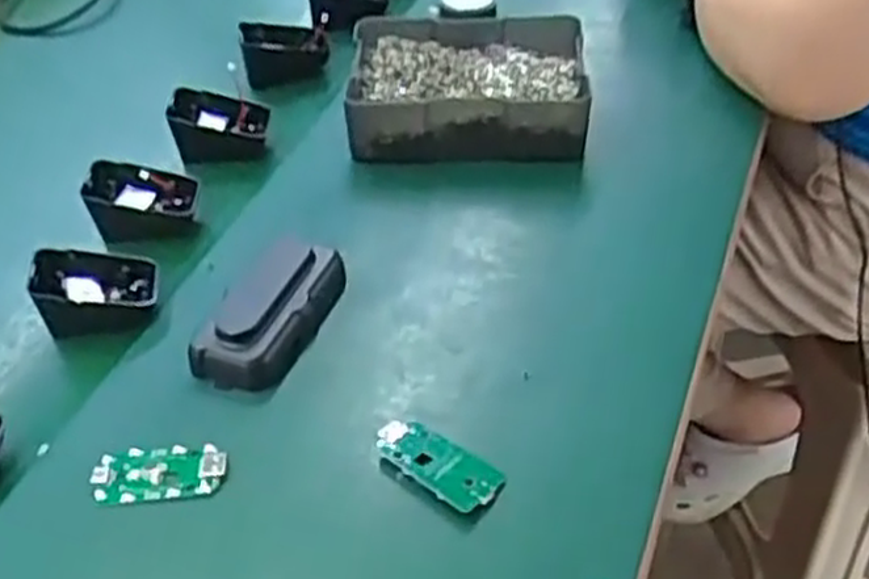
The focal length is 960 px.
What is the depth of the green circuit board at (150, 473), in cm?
46.5
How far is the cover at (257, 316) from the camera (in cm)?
53.2
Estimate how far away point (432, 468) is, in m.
0.455
